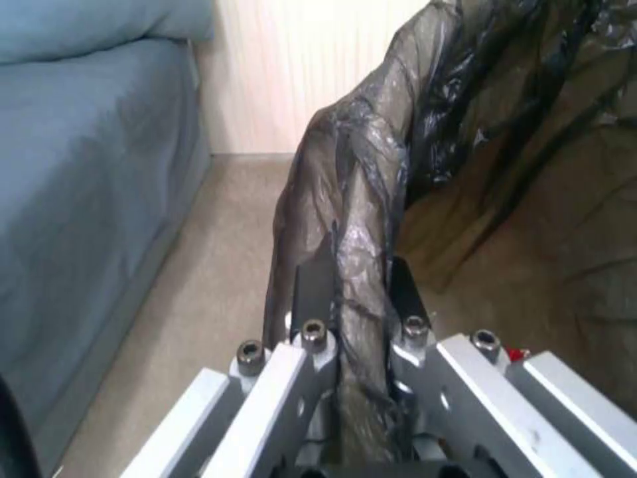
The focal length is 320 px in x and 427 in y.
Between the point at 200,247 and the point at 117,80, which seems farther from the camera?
the point at 200,247

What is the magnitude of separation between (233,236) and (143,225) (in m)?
0.216

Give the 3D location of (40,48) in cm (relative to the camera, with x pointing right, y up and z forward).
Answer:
(-52.1, 27.6, 61.1)

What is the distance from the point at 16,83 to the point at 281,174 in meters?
0.547

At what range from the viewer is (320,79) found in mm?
809

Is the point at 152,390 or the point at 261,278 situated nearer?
the point at 152,390

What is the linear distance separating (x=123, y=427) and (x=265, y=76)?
0.638 m

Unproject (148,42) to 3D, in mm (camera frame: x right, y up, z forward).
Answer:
(-341, 306, 658)

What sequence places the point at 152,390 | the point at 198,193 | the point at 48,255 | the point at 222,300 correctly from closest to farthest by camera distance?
1. the point at 48,255
2. the point at 152,390
3. the point at 222,300
4. the point at 198,193

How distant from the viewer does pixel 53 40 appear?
60.7cm

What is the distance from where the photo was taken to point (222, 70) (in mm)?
814

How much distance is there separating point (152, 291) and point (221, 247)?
0.528ft

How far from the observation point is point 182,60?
2.336 ft

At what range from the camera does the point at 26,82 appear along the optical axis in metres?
0.565

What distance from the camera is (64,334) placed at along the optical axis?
436 mm

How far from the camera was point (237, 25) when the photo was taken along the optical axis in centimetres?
74.8

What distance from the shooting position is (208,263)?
72.6 cm

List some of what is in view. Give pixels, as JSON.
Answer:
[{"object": "brown liner bag", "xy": [362, 219]}]
